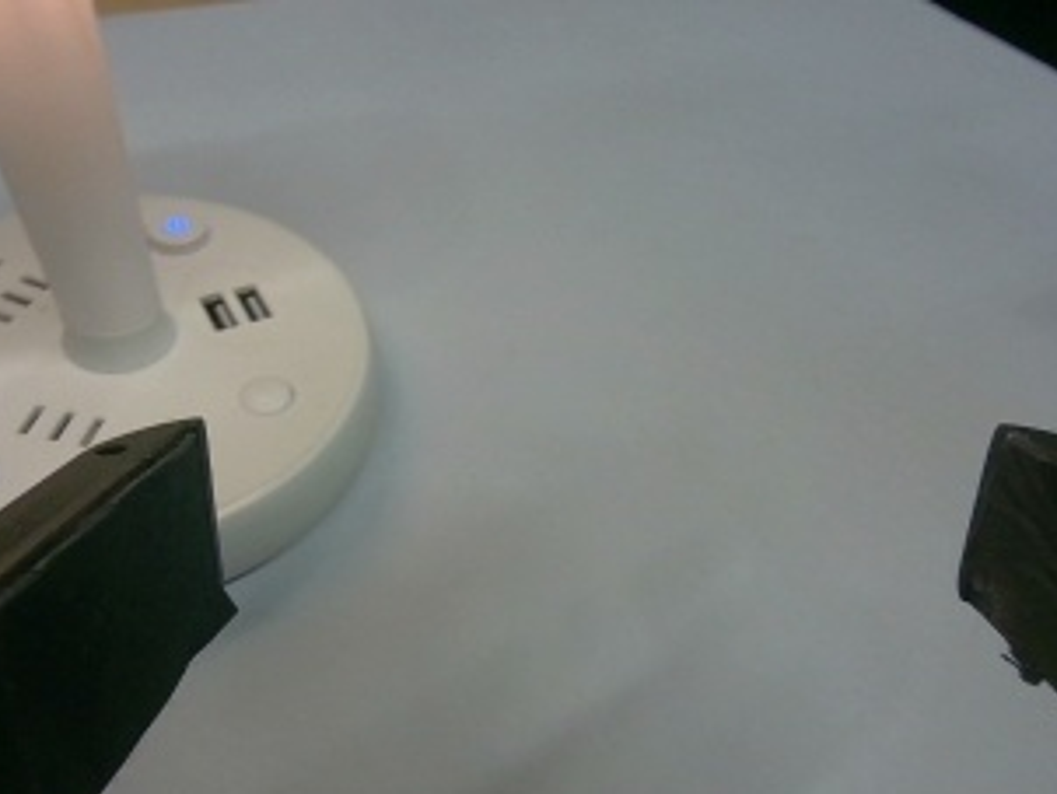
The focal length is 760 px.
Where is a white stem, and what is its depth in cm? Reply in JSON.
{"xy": [26, 43], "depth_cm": 11.7}
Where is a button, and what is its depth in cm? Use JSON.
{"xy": [267, 393], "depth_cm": 17.6}
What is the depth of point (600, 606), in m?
0.190
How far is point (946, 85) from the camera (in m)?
0.442
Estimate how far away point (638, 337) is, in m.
0.256
